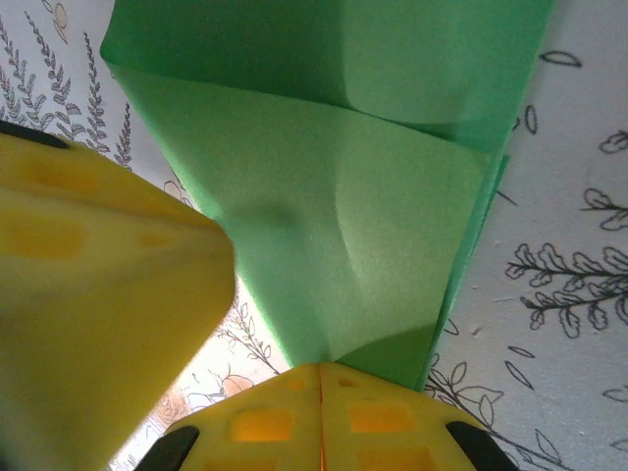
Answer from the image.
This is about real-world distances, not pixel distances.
The spot at column 293, row 289 and the spot at column 528, row 375 sit about 1.9 inches from each other.
When the spot at column 293, row 289 and the spot at column 528, row 375 are compared by camera distance, the farther is the spot at column 293, row 289.
The depth of the spot at column 406, row 302 is 2.8 inches.
Of the spot at column 241, row 236 and the layers at column 343, row 195, the camera is farther from the spot at column 241, row 236.
